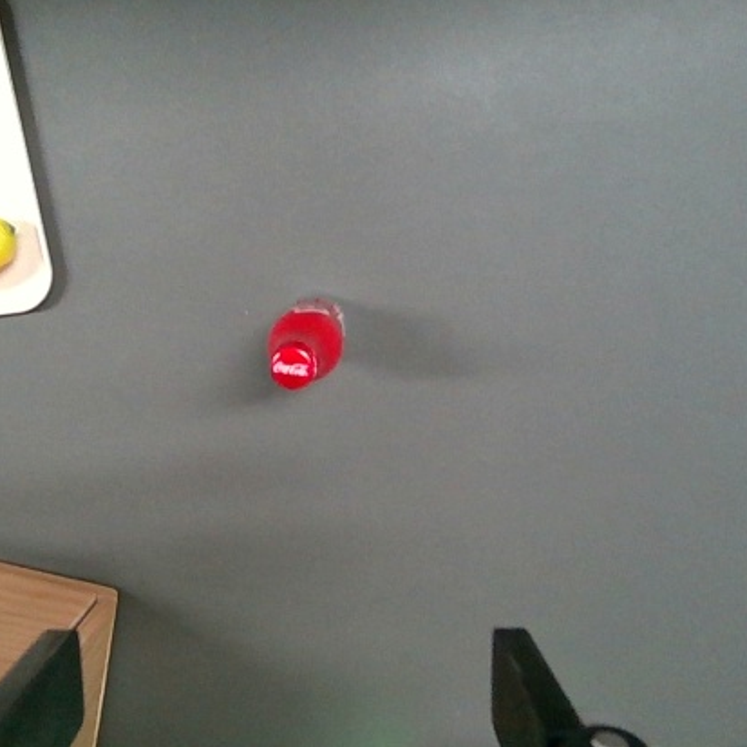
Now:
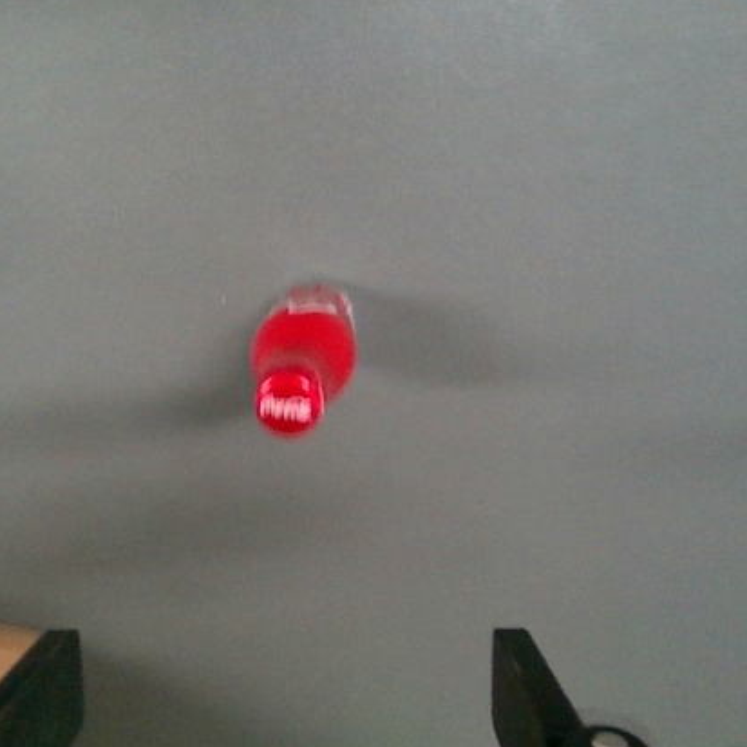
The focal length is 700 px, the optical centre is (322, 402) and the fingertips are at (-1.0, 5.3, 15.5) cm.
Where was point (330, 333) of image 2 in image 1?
[324, 325]
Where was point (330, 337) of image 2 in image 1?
[324, 328]
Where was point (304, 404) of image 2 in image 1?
[304, 367]
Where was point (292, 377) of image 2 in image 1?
[295, 351]
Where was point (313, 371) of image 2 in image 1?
[310, 348]
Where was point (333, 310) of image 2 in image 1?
[327, 313]
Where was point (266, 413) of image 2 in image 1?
[277, 372]
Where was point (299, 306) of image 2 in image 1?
[302, 309]
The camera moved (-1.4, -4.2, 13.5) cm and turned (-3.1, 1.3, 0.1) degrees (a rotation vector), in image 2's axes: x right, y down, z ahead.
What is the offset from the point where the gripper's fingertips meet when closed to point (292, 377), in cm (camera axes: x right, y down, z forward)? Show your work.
Same point in image 1: (295, 351)
Lens distortion: small
Corrected for the turn = (295, 351) rotated by (3.1, -1.3, -0.1) degrees = (279, 313)
Parallax in y = 313 - 377 = -64 px
Pixels from centre = 313 - 402 = -89 px
Depth = (focal length * move down - pixels from centre * move ahead) / parallax = (700 * (-4.2) - (-89) * 13.5) / (-64) = (-2940 - (-1201.5)) / (-64) = -1738.5 / (-64) = 27.2 cm
Right of the camera = (x - centre x) * depth / focal length = (292 - 322) * 27.2 / 700 = -1.2 cm
Down from the camera = (y - centre y) * depth / focal length = (377 - 402) * 27.2 / 700 = -1.0 cm
Offset = (right, down, depth) - fingertips = (-1.2, -1.0, 27.2) - (-1.0, 5.3, 15.5) = (-0.2, -6.3, 11.7) cm
Between the fingers? no
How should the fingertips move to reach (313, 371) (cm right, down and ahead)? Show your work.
Same point in image 1: (310, 348)
Lens distortion: small
Corrected for the turn = (310, 348) rotated by (3.1, -1.3, -0.1) degrees = (294, 310)
Parallax in y = 310 - 371 = -61 px
Pixels from centre = 310 - 402 = -92 px
Depth = (focal length * move down - pixels from centre * move ahead) / parallax = (700 * (-4.2) - (-92) * 13.5) / (-61) = (-2940 - (-1242)) / (-61) = -1698 / (-61) = 27.8 cm
Right of the camera = (x - centre x) * depth / focal length = (313 - 322) * 27.8 / 700 = -0.4 cm
Down from the camera = (y - centre y) * depth / focal length = (371 - 402) * 27.8 / 700 = -1.2 cm
Offset = (right, down, depth) - fingertips = (-0.4, -1.2, 27.8) - (-1.0, 5.3, 15.5) = (0.6, -6.5, 12.3) cm
Between the fingers? no
